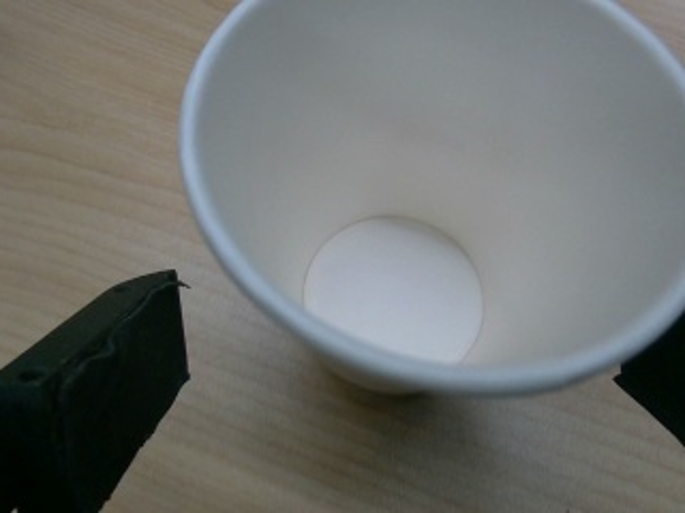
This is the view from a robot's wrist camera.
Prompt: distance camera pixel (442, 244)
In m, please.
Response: 0.15 m

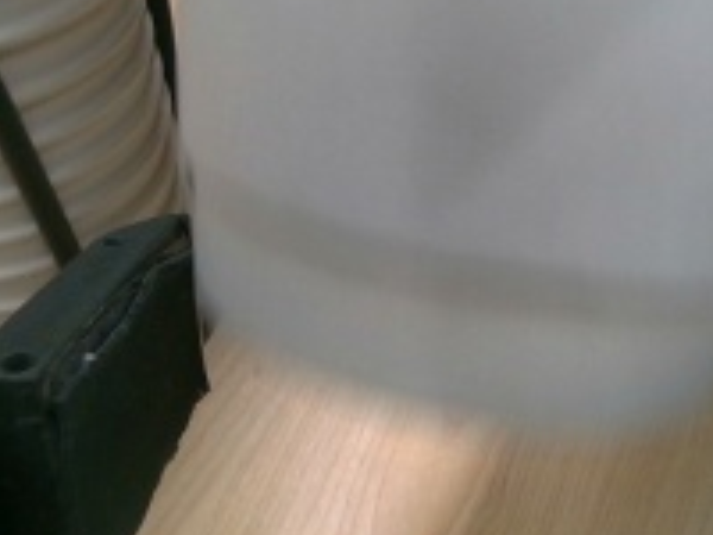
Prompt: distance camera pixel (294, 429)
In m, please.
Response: 0.22 m

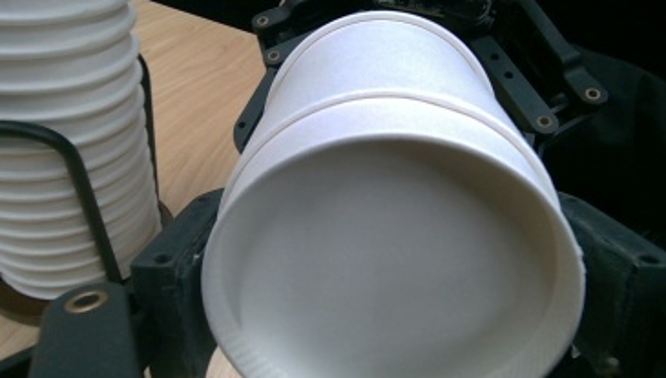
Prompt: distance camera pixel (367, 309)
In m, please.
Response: 0.07 m

